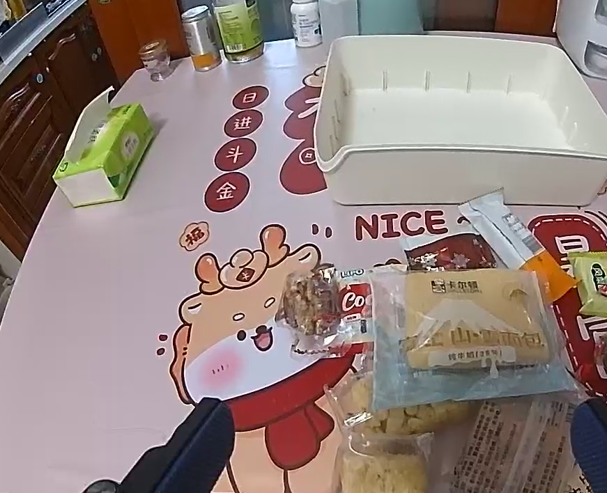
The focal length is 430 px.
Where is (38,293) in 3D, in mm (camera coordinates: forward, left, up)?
(453, 330, -47)

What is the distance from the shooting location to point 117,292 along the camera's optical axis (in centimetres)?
42.8

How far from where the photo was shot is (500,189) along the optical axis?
1.264ft

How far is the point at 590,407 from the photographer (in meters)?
0.083

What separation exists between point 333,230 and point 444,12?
555 millimetres

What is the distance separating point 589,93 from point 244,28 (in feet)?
1.708

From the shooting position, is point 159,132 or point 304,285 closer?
point 304,285

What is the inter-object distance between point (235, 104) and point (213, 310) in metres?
0.340

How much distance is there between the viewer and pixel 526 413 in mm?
237

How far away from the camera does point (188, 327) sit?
1.264 feet

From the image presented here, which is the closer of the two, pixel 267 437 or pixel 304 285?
pixel 267 437

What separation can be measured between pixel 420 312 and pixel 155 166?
0.408 meters

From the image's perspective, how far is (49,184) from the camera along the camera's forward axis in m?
1.390

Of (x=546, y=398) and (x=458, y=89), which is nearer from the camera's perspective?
(x=546, y=398)

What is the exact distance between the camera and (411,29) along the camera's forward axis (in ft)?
2.017

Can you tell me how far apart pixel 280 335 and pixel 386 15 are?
511 mm

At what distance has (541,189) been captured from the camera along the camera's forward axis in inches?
14.84

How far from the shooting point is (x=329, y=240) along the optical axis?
0.417 m

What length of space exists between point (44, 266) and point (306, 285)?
0.361m

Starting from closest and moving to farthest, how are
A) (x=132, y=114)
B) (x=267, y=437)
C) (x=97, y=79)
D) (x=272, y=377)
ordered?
(x=267, y=437) → (x=272, y=377) → (x=132, y=114) → (x=97, y=79)

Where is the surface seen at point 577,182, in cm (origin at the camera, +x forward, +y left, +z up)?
(35.9, -26.6, 7.0)

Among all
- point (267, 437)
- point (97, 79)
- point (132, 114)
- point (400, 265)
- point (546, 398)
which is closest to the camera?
point (546, 398)

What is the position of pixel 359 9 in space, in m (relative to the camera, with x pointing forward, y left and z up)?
(0.608, -0.070, 0.380)
